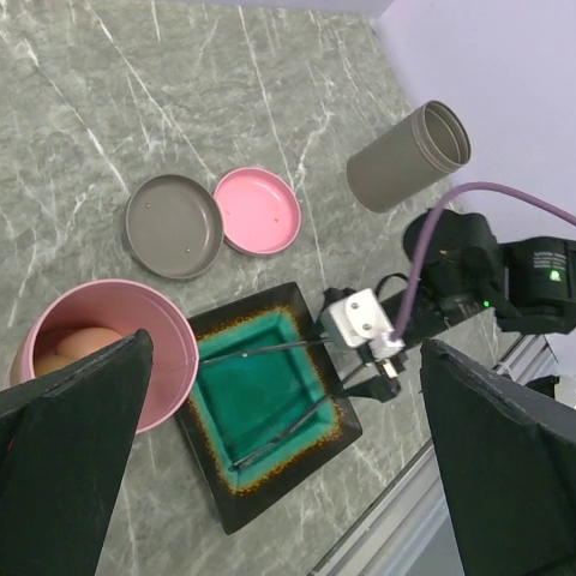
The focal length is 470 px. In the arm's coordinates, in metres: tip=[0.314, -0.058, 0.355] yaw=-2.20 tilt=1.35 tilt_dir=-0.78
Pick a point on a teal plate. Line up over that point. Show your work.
Teal plate: at (245, 401)
Going straight down, the gripper lands at: (73, 438)
Offset right in the image ≈ 0.162 m
Offset up in the image ≈ 0.051 m
Image right, in the arm's axes = (cos(yaw), sin(yaw)) = (cos(-2.20), sin(-2.20)) = (-0.589, -0.808)
Image up, in the arm's axes = (-sin(yaw), cos(yaw)) = (0.808, -0.589)
Move = offset right × image right + offset up × image up = 0.162 × (-0.589, -0.808) + 0.051 × (0.808, -0.589) = (-0.054, -0.161) m
Goal = tip + move = (0.314, -0.058) + (-0.054, -0.161) = (0.260, -0.219) m
Distance to move = √((-0.054)² + (-0.161)²) = 0.170 m
Lined up before the move (within 0.02 m)? 0.170 ≥ 0.02, so no
